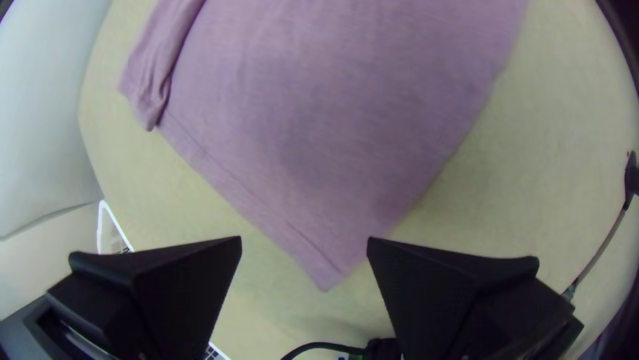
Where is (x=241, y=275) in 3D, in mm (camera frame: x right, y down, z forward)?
(-60, 89, 207)

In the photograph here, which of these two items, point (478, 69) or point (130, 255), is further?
point (478, 69)

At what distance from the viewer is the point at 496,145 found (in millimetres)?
105

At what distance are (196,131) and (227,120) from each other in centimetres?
3.8

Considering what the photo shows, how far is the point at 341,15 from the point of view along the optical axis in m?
0.118

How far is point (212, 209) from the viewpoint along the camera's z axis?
0.197m

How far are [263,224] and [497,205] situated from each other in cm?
17.6

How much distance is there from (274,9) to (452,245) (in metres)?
0.210

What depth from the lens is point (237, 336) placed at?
25.0 cm

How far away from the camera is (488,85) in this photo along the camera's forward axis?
9.7cm

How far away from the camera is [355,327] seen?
6.99 inches

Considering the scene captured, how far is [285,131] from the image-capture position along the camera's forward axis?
0.154 m

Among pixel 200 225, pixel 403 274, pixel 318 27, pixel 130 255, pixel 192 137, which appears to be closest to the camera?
pixel 130 255

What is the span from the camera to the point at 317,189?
156 millimetres

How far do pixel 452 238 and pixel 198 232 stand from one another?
0.743ft

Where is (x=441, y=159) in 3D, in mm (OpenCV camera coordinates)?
(84, -16, 122)

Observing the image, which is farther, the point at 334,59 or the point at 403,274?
the point at 334,59

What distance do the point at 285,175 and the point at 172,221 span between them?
0.524 ft

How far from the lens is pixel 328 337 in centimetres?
19.2

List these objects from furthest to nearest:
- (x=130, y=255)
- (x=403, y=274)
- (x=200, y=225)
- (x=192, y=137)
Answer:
1. (x=200, y=225)
2. (x=192, y=137)
3. (x=403, y=274)
4. (x=130, y=255)

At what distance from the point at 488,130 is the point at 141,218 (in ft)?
1.251

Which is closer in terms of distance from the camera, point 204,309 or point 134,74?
point 204,309

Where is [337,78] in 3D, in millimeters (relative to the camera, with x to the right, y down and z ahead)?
(21, -66, 132)
